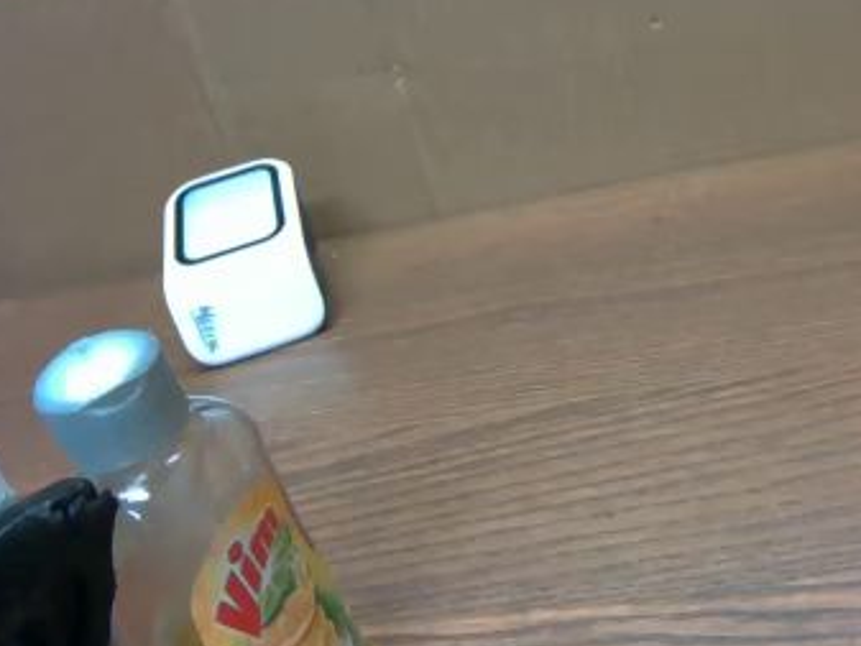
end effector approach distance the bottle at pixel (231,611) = 8.5 cm
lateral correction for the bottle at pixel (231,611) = left
